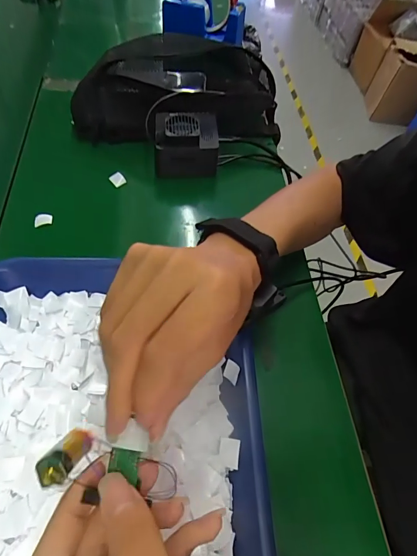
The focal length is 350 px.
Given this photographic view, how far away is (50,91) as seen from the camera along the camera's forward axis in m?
0.54

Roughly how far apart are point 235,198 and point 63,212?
0.928 feet

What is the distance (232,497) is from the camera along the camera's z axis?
0.25 meters

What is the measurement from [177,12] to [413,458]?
0.70 m

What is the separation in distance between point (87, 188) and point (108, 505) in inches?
18.91

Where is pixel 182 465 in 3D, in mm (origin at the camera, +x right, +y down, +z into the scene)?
(-20, 139, 261)

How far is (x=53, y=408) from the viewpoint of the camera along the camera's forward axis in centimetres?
27.9

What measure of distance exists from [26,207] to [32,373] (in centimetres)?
34.9

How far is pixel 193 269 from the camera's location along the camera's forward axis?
0.579ft

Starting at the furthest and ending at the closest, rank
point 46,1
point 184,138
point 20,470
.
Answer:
point 46,1 > point 184,138 > point 20,470

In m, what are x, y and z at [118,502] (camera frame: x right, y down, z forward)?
(-0.039, 0.096, 0.149)

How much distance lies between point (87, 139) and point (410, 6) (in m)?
2.46

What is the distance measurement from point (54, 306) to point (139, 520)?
0.23 metres

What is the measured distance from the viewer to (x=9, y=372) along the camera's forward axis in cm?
29.2

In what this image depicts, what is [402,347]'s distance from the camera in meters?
0.35

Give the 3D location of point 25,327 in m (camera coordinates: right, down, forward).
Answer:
(-0.170, 0.046, 0.321)

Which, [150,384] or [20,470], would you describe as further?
[20,470]

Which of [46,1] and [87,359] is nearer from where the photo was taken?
[87,359]

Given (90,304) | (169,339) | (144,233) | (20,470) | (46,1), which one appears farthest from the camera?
(46,1)

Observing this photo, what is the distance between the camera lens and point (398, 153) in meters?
0.32

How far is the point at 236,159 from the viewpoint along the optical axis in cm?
46.9

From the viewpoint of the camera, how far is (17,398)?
284 mm

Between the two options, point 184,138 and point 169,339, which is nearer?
point 169,339
